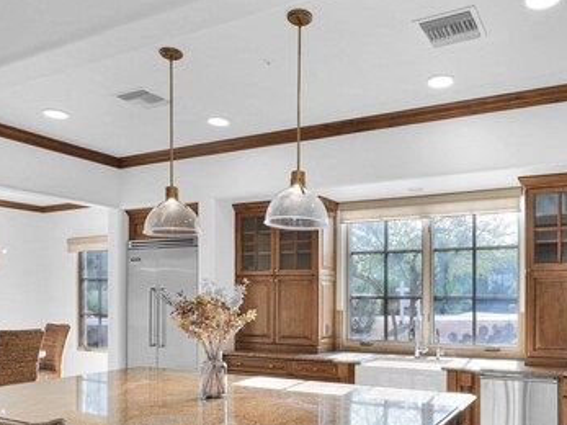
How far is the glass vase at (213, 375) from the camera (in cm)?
281.4
